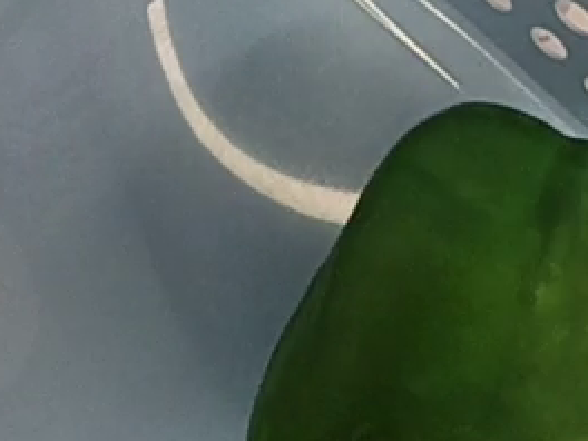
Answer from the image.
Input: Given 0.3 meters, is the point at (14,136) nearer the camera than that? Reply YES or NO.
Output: YES
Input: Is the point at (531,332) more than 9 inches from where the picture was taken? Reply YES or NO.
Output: NO
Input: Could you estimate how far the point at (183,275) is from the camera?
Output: Approx. 166 millimeters
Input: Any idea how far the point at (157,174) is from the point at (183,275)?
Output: Approx. 23 millimeters
